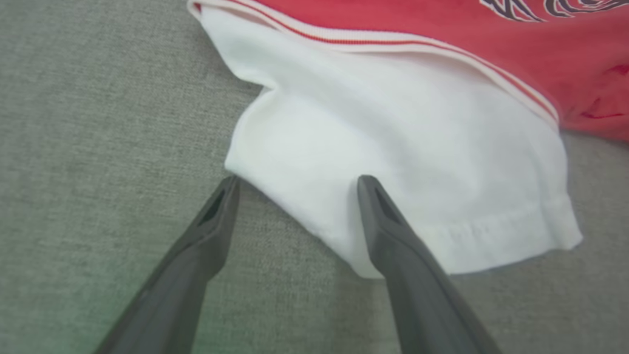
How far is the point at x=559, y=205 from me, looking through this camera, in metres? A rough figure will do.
The point at x=559, y=205 sits about 0.11 m away.
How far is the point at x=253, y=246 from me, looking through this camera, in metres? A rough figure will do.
Roughly 0.10 m.
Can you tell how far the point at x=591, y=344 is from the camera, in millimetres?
119 mm from the camera.
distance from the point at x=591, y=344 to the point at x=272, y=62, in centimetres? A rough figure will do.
They're about 17 cm apart.
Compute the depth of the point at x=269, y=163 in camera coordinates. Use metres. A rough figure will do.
Depth: 0.11 m.
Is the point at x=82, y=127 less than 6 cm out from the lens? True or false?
False
